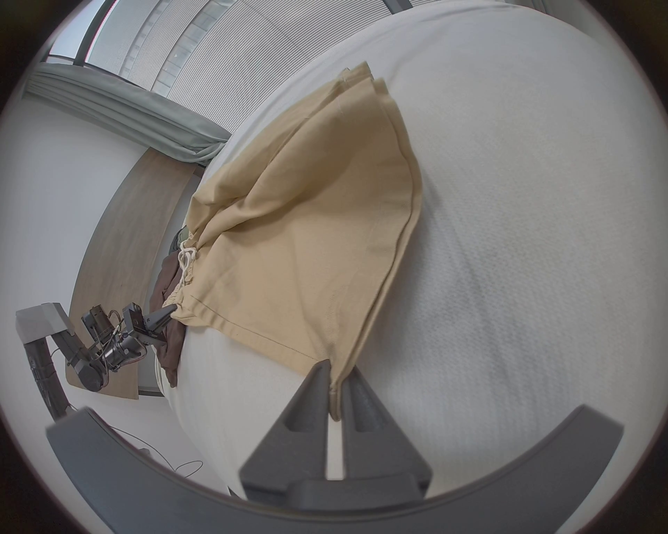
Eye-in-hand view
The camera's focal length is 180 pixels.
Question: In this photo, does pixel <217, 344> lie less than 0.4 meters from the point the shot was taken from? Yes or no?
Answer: yes

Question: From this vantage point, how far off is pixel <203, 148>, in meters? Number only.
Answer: 0.899

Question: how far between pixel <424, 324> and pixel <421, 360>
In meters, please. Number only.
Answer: 0.015

